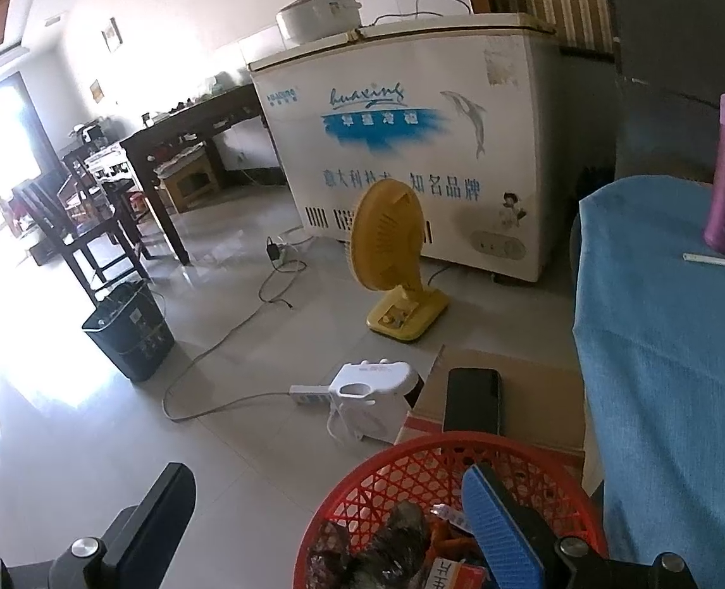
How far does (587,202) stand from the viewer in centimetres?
48.2

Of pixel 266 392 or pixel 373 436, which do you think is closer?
pixel 373 436

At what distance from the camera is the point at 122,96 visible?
3.081m

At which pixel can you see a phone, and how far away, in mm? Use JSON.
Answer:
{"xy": [471, 401], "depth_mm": 466}

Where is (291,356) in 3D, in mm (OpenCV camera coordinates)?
(-225, 197, 1218)

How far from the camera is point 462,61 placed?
89.8cm

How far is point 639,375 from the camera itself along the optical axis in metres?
0.254

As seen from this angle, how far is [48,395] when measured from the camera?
1373 mm

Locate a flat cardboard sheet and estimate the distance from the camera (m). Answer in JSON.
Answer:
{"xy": [541, 398], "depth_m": 0.457}

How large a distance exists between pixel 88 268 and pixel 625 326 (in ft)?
9.327

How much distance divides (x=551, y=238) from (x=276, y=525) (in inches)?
48.09

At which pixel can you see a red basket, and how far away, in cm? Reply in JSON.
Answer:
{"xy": [377, 480], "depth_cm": 30.6}

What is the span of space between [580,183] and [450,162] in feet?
2.011

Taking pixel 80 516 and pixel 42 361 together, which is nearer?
pixel 80 516

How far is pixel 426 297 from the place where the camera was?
1.250 metres

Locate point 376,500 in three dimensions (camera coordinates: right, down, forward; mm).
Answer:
(15, 181, 311)

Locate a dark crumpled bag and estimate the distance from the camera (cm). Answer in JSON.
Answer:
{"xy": [377, 568], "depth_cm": 23.7}

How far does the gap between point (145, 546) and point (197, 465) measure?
1.061 meters

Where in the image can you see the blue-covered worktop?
(705, 372)

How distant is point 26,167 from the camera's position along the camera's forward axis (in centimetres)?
316.8

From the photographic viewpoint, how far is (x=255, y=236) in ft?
6.598

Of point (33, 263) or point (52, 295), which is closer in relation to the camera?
point (52, 295)
